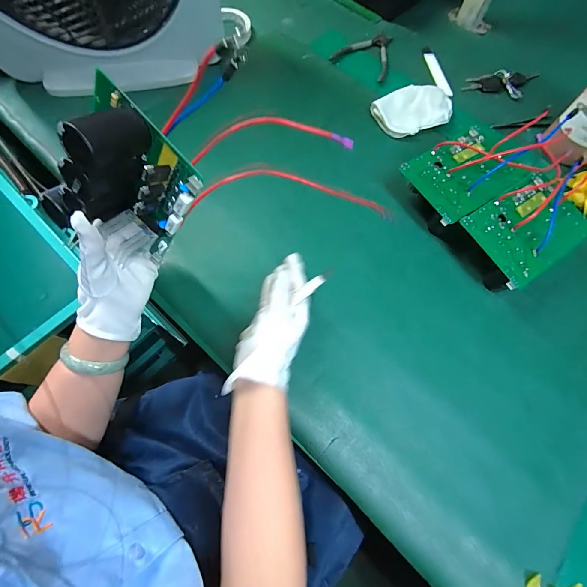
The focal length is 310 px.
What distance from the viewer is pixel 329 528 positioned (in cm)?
38.3

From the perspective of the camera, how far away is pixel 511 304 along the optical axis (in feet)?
1.390

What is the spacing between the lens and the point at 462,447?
1.177 ft

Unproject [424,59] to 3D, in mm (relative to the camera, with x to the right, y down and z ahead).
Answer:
(255, -457, 606)

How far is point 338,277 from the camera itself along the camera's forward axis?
17.07 inches

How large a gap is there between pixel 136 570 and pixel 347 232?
0.424 m

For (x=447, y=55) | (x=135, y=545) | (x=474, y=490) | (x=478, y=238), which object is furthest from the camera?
(x=447, y=55)

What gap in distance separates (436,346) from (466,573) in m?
0.232

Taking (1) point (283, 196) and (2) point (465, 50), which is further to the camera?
(2) point (465, 50)

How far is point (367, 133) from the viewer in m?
0.518

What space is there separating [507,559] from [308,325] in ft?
1.046

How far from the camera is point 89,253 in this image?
0.286 metres

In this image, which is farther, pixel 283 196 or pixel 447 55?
pixel 447 55

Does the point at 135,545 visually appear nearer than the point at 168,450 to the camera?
Yes

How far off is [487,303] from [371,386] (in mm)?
203

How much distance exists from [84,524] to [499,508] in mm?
406

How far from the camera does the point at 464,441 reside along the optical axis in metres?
0.361

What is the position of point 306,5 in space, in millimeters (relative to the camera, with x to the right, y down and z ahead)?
(27, -574, 620)

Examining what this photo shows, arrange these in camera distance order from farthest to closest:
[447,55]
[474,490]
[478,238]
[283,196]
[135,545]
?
[447,55] → [283,196] → [478,238] → [474,490] → [135,545]

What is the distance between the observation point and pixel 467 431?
36.5 centimetres

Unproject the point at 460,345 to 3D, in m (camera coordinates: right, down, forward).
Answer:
(0.217, 0.068, 0.405)

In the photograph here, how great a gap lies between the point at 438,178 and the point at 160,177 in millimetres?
364

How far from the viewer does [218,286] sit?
415 mm
